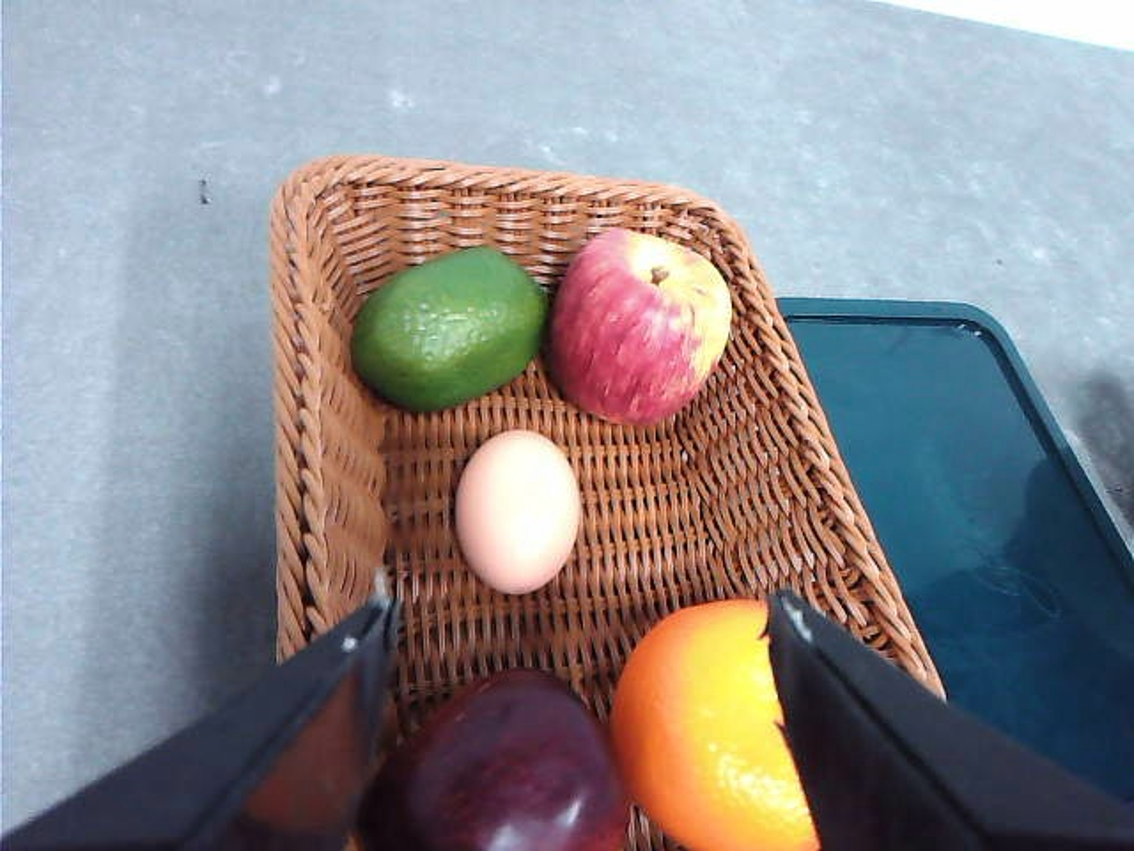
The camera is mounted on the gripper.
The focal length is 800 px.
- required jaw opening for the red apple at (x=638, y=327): 0.068 m
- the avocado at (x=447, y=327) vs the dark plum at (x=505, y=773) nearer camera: the dark plum
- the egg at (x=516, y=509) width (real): 0.044 m
